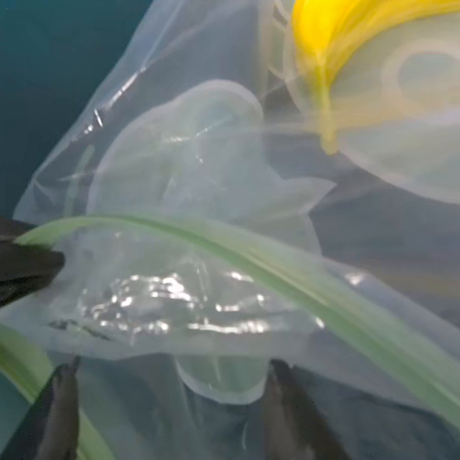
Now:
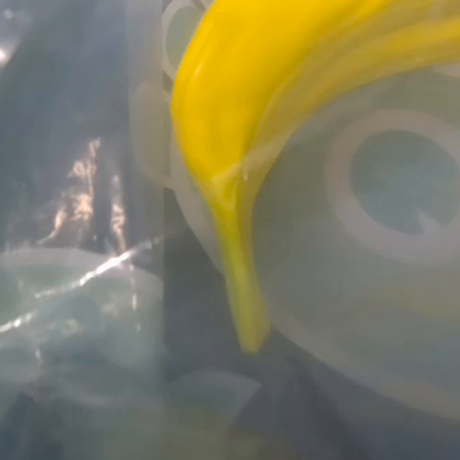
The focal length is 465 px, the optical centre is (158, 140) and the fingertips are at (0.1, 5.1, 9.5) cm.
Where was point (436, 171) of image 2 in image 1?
[454, 74]
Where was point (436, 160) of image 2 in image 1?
[455, 68]
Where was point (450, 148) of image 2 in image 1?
out of view
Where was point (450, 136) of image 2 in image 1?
out of view
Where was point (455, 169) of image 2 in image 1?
out of view
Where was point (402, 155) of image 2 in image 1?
[433, 65]
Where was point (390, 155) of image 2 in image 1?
[425, 64]
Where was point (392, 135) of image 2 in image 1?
[428, 54]
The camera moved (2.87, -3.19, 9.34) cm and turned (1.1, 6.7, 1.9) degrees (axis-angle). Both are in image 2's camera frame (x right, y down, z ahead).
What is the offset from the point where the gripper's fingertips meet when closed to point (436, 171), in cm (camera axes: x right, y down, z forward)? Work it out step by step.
Same point in image 1: (454, 74)
Lens distortion: small, but non-square pixels can throw off triangulation
Depth by eye ≈ 12.7 cm
Right of the camera = (x - centre x) · depth / focal length = (436 - 158) · 12.7 / 465 = 7.6 cm
Down from the camera = (y - centre y) · depth / focal length = (171 - 140) · 12.7 / 465 = 0.8 cm
From the fingertips = (right, down, depth) - fingertips = (7.6, 0.8, 12.7) - (0.1, 5.1, 9.5) = (7.5, -4.3, 3.2) cm
If I closed now, would that point be between the fingertips? no
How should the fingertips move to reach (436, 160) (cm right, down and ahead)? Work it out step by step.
Same point in image 1: (455, 68)
Lens distortion: small, but non-square pixels can throw off triangulation
Depth by eye ≈ 12.7 cm
Right of the camera = (x - centre x) · depth / focal length = (436 - 158) · 12.7 / 465 = 7.6 cm
Down from the camera = (y - centre y) · depth / focal length = (160 - 140) · 12.7 / 465 = 0.5 cm
From the fingertips = (right, down, depth) - fingertips = (7.6, 0.5, 12.7) - (0.1, 5.1, 9.5) = (7.5, -4.6, 3.2) cm
If I closed now, would that point be between the fingertips? no
